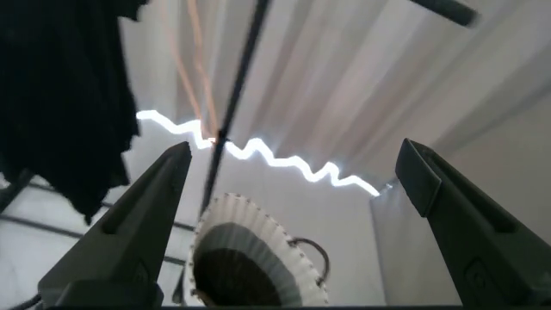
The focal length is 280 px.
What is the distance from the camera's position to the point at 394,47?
0.97 meters

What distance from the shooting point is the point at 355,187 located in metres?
1.61

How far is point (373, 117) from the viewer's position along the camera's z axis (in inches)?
48.23

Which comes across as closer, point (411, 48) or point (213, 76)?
point (411, 48)

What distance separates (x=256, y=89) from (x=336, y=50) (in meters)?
0.37

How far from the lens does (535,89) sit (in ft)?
3.21

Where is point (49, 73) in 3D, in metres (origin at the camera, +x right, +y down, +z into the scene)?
(-0.392, -0.140, 0.486)

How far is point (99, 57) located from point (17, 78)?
150 mm

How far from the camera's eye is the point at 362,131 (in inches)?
51.20

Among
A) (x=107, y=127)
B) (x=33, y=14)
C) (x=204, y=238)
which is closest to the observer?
(x=33, y=14)

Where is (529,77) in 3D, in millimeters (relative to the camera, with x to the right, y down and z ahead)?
(887, -262, 960)

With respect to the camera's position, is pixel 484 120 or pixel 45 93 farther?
pixel 484 120

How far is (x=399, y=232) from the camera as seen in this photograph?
53.00 inches

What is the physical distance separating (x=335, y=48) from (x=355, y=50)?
7.4 cm

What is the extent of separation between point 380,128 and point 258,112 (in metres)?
0.56

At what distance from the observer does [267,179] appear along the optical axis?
1.44 m

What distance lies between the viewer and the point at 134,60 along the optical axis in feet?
3.96

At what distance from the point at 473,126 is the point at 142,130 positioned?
4.832 ft

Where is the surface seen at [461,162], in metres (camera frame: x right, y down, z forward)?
(0.785, 0.035, 1.164)

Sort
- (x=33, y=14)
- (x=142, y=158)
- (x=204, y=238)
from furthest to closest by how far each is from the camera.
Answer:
(x=142, y=158)
(x=204, y=238)
(x=33, y=14)

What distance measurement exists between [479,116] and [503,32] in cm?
34.2

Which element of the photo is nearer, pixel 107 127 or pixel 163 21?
pixel 107 127

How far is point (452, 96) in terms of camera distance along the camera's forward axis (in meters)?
1.07
